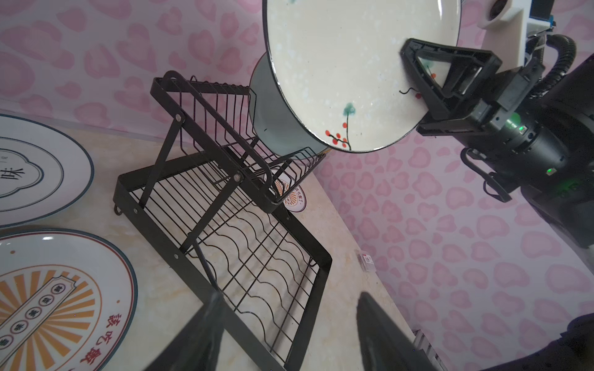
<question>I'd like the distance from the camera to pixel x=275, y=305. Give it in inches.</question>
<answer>16.7</answer>
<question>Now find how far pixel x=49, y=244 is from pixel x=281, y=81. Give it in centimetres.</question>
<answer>36.5</answer>
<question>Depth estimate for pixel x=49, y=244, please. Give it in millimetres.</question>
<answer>276</answer>
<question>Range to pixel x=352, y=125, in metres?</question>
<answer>0.211</answer>
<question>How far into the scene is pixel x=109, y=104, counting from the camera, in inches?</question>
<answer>17.5</answer>
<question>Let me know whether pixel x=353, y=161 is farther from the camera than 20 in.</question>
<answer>yep</answer>
